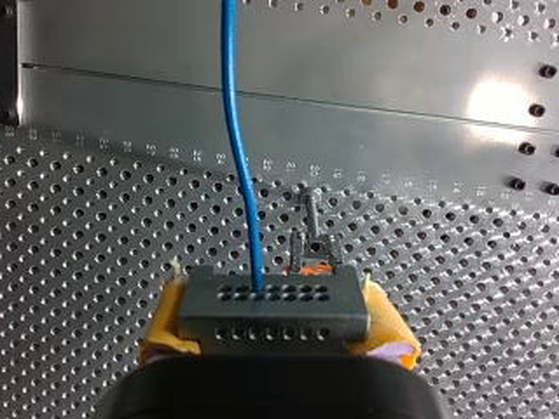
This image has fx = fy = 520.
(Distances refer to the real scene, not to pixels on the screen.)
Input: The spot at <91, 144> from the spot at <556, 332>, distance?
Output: Straight line: 44.2 cm.
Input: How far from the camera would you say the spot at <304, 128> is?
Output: About 43.5 cm from the camera.
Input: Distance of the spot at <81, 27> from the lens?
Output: Roughly 41.7 cm from the viewpoint.
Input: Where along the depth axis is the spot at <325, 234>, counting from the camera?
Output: It's roughly 46.2 cm from the lens.
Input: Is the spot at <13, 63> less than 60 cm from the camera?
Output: yes
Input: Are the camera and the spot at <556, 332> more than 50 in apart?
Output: no
